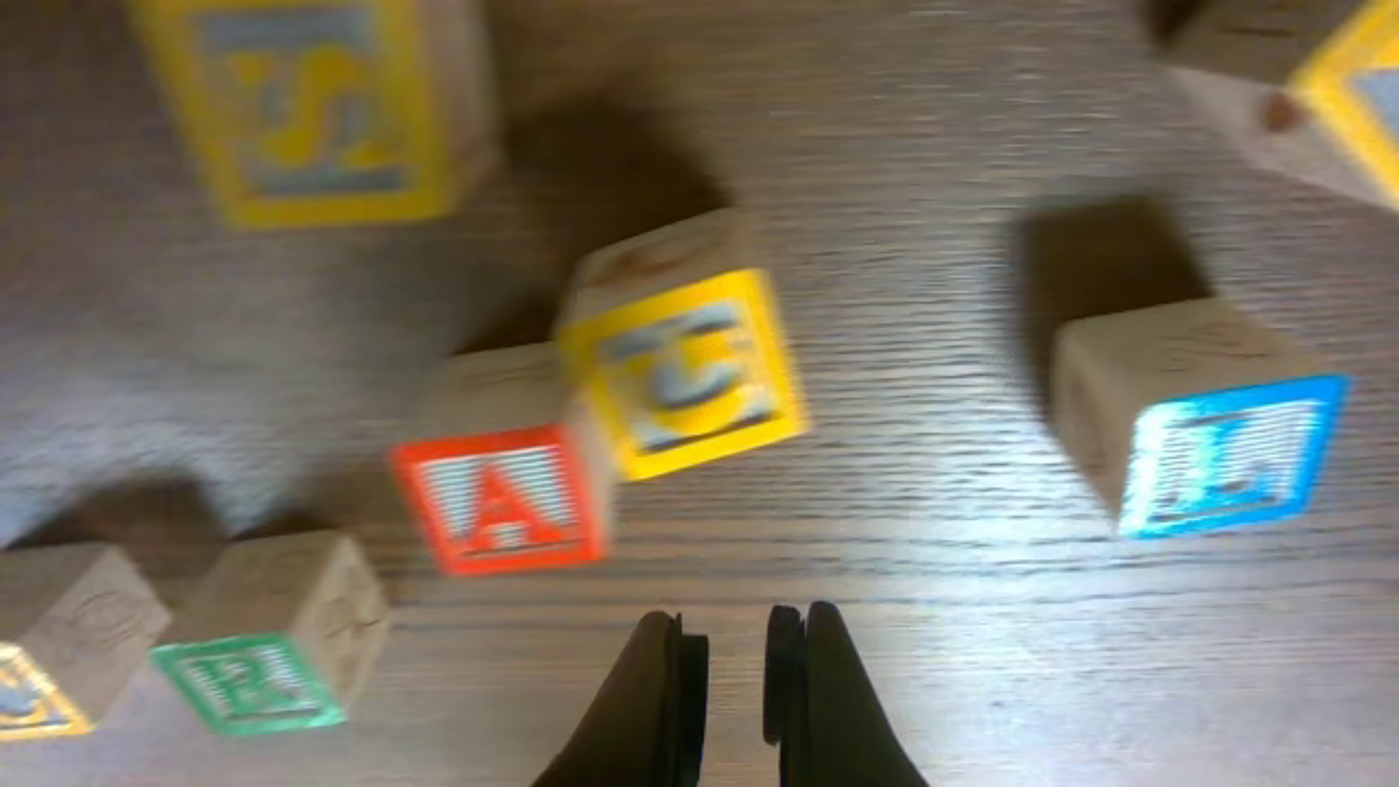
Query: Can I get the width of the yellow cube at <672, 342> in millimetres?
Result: 32
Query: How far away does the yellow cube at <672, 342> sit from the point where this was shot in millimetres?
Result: 105
